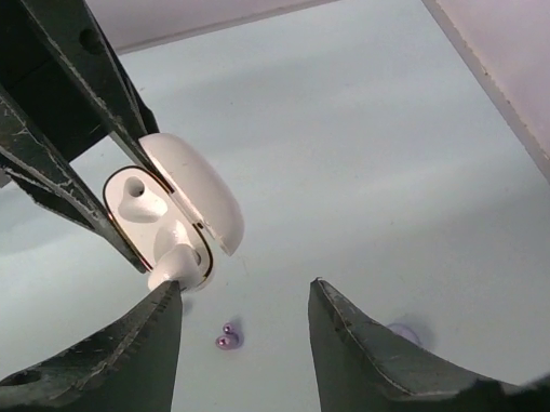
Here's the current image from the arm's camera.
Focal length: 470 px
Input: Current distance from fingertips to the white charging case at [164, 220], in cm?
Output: 4.1 centimeters.
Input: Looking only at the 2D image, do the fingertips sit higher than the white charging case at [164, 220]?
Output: No.
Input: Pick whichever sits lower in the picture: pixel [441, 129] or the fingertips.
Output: The fingertips.
